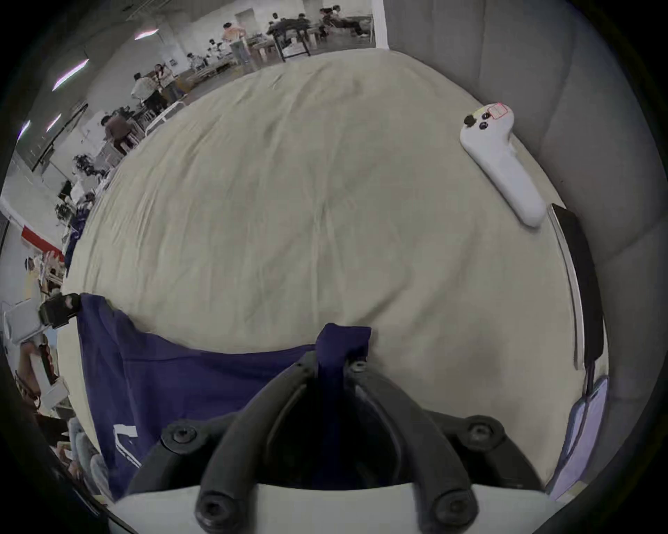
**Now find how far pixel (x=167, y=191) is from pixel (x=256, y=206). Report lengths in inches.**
7.7

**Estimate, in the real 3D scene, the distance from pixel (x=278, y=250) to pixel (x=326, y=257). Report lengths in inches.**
1.5

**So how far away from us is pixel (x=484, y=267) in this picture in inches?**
4.7

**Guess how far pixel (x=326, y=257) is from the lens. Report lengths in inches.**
5.5

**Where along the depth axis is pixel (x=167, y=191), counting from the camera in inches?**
8.4

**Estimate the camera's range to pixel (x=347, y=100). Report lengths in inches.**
8.6

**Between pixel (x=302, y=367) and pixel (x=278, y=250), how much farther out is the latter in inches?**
2.4

